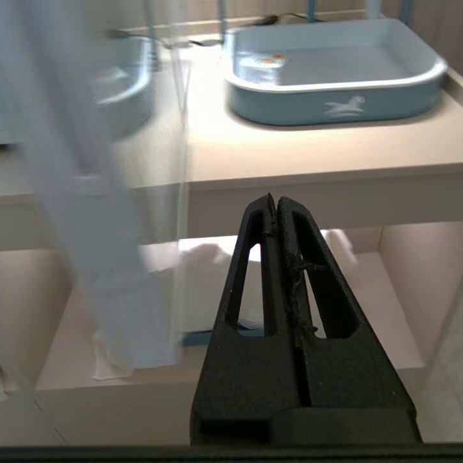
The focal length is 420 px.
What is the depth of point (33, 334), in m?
0.881
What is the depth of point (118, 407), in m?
0.927
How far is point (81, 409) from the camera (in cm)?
92.8
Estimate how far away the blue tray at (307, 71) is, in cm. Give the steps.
Real span ≈ 34.2 cm
Edge pixels: (224, 78), (444, 60)
Apparent span = √((444 - 224)² + (78 - 60)²) = 221 px
Depth = focal length × real span / apparent span = 420 × 34.2 / 221 = 65.0 cm
